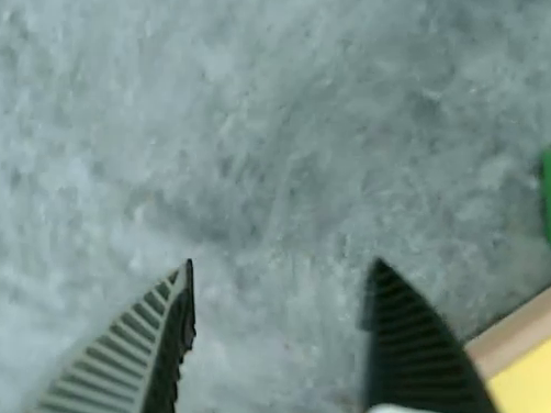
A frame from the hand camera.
Measured from the camera, the spot at pixel x=97, y=203 is 14.3 cm away.
The distance between the lens and the spot at pixel x=502, y=314 is 16.6 cm.
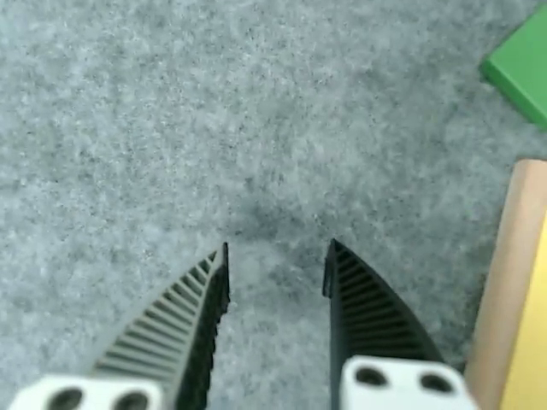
Measured from the camera, the spot at pixel x=479, y=301 is 13.5 cm away.
The distance between the lens and the spot at pixel x=120, y=395 is 6.9 cm.
